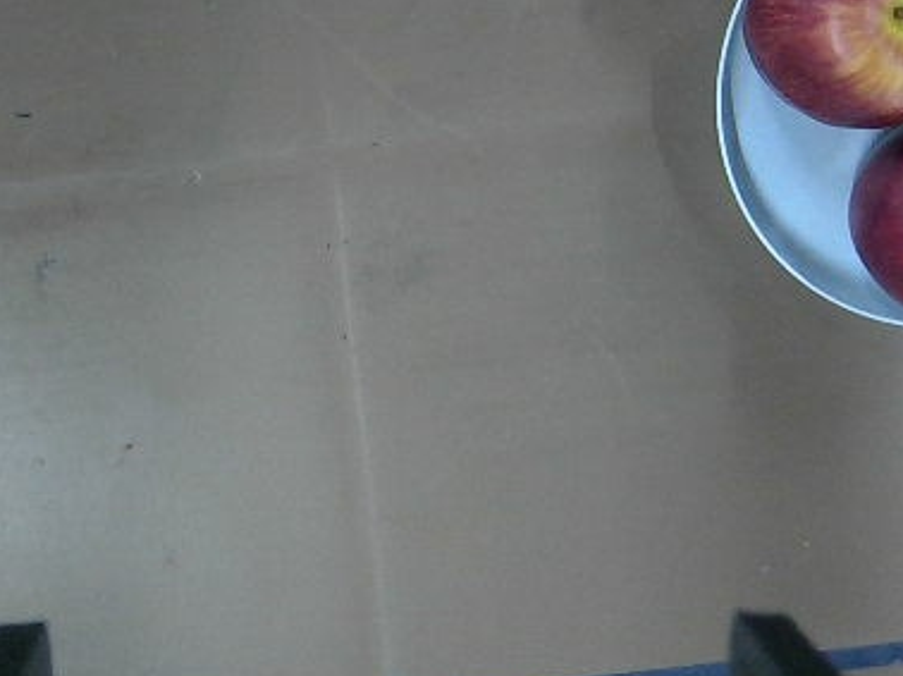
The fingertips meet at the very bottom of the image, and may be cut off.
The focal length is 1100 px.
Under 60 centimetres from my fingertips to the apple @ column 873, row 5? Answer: yes
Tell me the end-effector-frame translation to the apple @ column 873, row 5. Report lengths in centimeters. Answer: The fingertips will meet the apple @ column 873, row 5 after a gripper-frame move of 17.7 centimetres right, 11.8 centimetres up and 21.6 centimetres forward.
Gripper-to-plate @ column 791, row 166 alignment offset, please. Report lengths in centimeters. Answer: Lining the jaws up with the plate @ column 791, row 166 requires a translation of 18.1 centimetres right and 6.3 centimetres up.
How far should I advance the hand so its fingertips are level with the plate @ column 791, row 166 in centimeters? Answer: Only counting the approach direction, the plate @ column 791, row 166 is forward of the fingertip plane by 28.4 centimetres.
